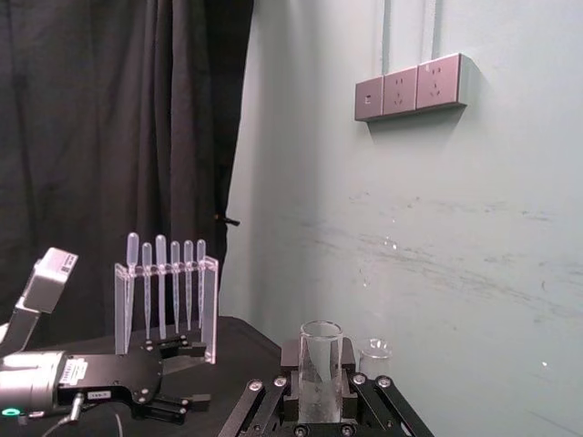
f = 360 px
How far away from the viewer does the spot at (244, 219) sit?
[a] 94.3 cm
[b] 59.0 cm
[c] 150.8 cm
[c]
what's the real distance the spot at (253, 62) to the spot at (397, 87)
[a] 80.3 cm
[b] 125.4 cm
[a]
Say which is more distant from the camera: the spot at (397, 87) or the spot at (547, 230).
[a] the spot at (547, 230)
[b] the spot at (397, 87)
[b]
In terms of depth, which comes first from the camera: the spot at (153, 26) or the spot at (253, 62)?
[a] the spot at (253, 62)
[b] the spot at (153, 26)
[b]
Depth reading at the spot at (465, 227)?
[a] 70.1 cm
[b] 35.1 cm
[a]
